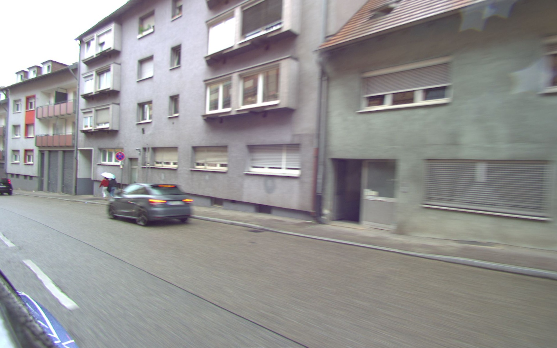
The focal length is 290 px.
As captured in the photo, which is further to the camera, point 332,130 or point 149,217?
point 332,130

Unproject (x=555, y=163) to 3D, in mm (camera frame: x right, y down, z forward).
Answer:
(5859, -195, 6018)

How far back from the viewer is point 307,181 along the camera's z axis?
404 inches

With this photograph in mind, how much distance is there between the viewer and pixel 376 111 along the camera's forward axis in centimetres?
859

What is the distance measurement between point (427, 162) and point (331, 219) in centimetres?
354

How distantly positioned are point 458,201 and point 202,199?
23.7 feet

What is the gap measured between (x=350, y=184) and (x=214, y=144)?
6.68 meters

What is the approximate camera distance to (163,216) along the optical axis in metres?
8.38

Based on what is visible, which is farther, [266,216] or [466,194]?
[266,216]

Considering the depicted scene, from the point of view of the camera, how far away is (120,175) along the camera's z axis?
794 inches

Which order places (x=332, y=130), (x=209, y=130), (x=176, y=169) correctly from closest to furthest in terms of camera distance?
(x=332, y=130), (x=209, y=130), (x=176, y=169)

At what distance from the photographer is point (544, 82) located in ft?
20.2

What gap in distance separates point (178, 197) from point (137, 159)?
11.8 meters

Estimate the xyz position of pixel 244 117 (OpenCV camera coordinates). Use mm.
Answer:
(-1267, -2358, 12606)

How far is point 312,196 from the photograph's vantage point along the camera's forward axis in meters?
10.1

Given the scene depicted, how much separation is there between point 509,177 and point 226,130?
408 inches

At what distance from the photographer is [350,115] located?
9.16 metres

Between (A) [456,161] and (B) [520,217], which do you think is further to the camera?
(A) [456,161]

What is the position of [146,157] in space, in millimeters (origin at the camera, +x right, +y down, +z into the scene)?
(-7803, -950, 17758)

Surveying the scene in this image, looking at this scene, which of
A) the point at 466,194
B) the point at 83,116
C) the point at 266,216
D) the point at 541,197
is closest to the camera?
the point at 541,197

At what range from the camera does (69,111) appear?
25152mm

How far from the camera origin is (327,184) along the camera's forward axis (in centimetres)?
974

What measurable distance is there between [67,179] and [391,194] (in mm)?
28269
